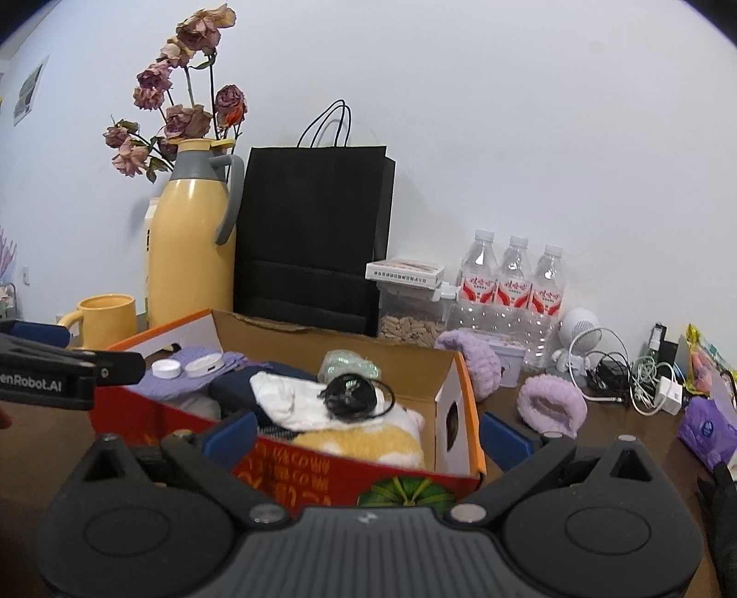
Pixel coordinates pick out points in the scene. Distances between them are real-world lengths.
How much is the distance from the spot at pixel (641,386) to the spot at pixel (603,294)? Around 18.7cm.
the spot at pixel (641,386) vs the spot at pixel (251,89), which is further away The spot at pixel (251,89), it's more distant.
The spot at pixel (398,319) to the spot at pixel (347,421), how far? Just about 27.7cm.
how far is it the spot at pixel (175,367) to the spot at pixel (236,177) I'd say 25.4cm.
How far from the camera would you say the spot at pixel (603,294) is? 53.2cm from the camera.
What's the camera depth reading for the spot at pixel (236,177)? Maybe 38.7cm.
